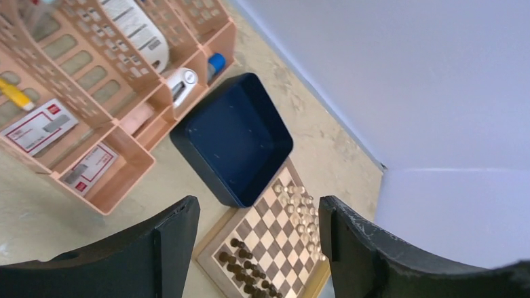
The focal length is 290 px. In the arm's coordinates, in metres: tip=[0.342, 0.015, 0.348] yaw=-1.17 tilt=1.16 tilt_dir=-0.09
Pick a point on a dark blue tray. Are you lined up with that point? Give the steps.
Dark blue tray: at (232, 139)
Where the gripper would land if lowered straight down: (82, 190)
Error right in the picture ≈ 0.244 m
Error up in the picture ≈ 0.094 m
Picture right, in the arm's axes = (cos(yaw), sin(yaw)) = (cos(-1.17), sin(-1.17)) = (0.390, -0.921)
Picture up, in the arm's axes = (-sin(yaw), cos(yaw)) = (0.921, 0.390)
Move = error right × picture right + error up × picture up = 0.244 × (0.390, -0.921) + 0.094 × (0.921, 0.390) = (0.182, -0.188) m
Goal = tip + move = (0.342, 0.015) + (0.182, -0.188) = (0.524, -0.173) m
Length of the move = √(0.182² + (-0.188)²) = 0.262 m
Lined up (within 0.02 m)? 0.262 ≥ 0.02, so no
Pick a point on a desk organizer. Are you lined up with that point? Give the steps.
Desk organizer: at (64, 51)
Where the gripper would land if lowered straight down: (82, 190)
Error right in the picture ≈ -0.030 m
Error up in the picture ≈ 0.173 m
Picture right, in the arm's axes = (cos(yaw), sin(yaw)) = (cos(-1.17), sin(-1.17)) = (0.390, -0.921)
Picture up, in the arm's axes = (-sin(yaw), cos(yaw)) = (0.921, 0.390)
Move = error right × picture right + error up × picture up = -0.030 × (0.390, -0.921) + 0.173 × (0.921, 0.390) = (0.148, 0.095) m
Goal = tip + move = (0.342, 0.015) + (0.148, 0.095) = (0.490, 0.110) m
Length of the move = √(0.148² + 0.095²) = 0.176 m
Lined up (within 0.02 m)? 0.176 ≥ 0.02, so no
